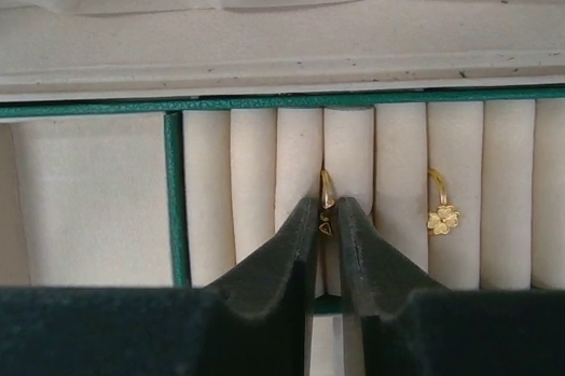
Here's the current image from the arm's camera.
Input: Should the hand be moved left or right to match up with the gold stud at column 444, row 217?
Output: Right.
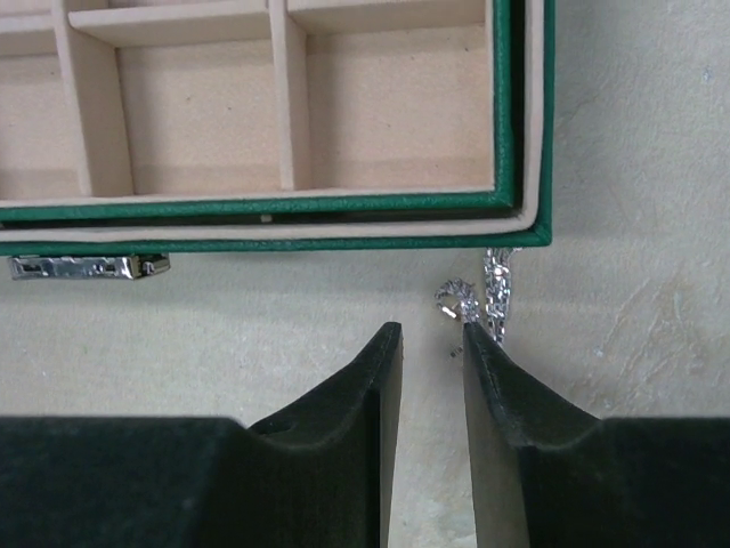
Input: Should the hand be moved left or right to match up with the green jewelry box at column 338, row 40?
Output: Left.
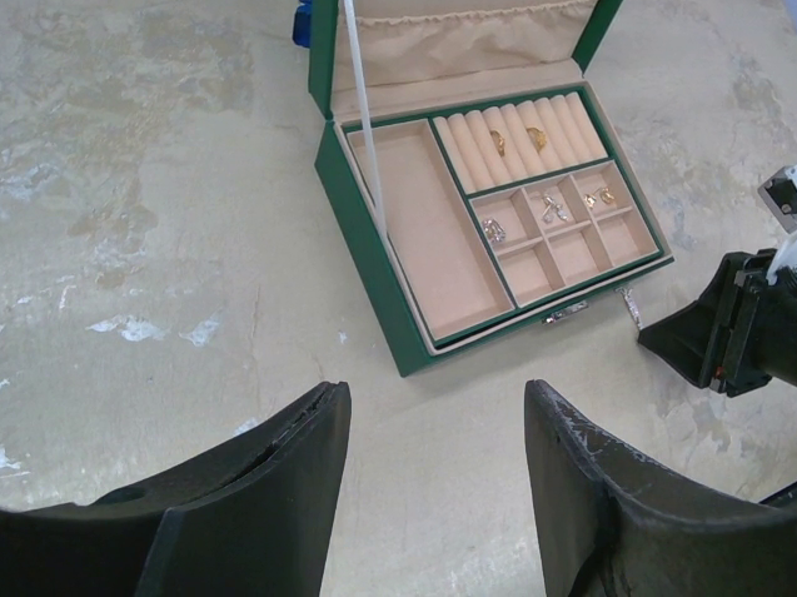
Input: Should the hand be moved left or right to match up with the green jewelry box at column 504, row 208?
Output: Right.
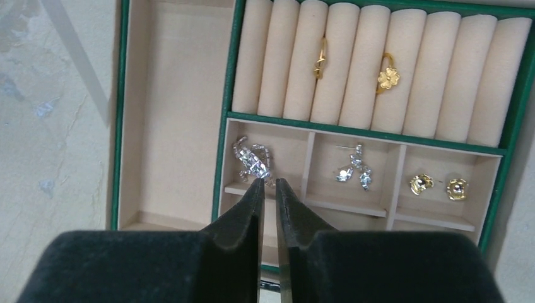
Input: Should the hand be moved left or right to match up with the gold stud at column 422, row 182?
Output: Right.
